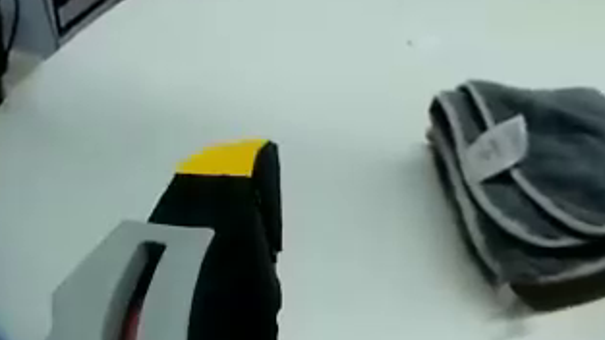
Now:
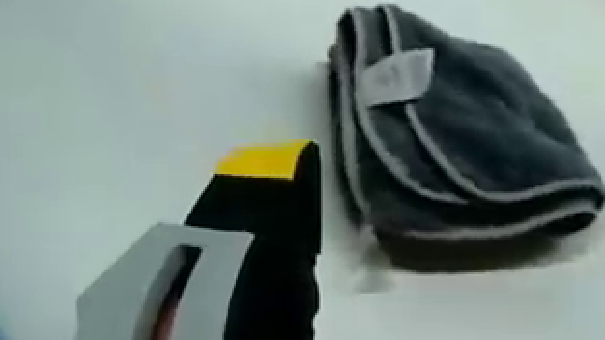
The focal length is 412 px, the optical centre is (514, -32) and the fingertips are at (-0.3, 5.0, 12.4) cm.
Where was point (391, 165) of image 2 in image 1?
[512, 228]
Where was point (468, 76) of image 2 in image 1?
[558, 123]
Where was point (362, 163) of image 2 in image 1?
[485, 232]
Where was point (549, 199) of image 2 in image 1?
out of view
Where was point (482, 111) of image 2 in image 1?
[578, 154]
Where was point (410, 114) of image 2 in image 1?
[517, 177]
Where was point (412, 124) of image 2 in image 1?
[521, 185]
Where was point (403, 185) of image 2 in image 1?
[526, 241]
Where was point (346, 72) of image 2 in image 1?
[450, 155]
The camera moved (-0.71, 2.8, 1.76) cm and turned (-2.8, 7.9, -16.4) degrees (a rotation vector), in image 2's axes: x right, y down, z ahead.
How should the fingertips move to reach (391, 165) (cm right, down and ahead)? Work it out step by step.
In image 1: (512, 228)
Lens distortion: too large to triangulate
Depth ≈ 18.8 cm
Right of the camera ≈ -6.4 cm
Down from the camera ≈ 10.1 cm
From the fingertips = (right, down, depth) - fingertips = (-6.4, 10.1, 18.8) - (-0.3, 5.0, 12.4) = (-6.1, 5.1, 6.4) cm
Between the fingers? no
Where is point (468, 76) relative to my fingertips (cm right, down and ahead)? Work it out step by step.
In image 1: (558, 123)
Lens distortion: too large to triangulate
Depth ≈ 29.3 cm
Right of the camera ≈ -3.4 cm
Down from the camera ≈ 7.9 cm
From the fingertips = (right, down, depth) - fingertips = (-3.4, 7.9, 29.3) - (-0.3, 5.0, 12.4) = (-3.1, 2.9, 16.9) cm
Between the fingers? no
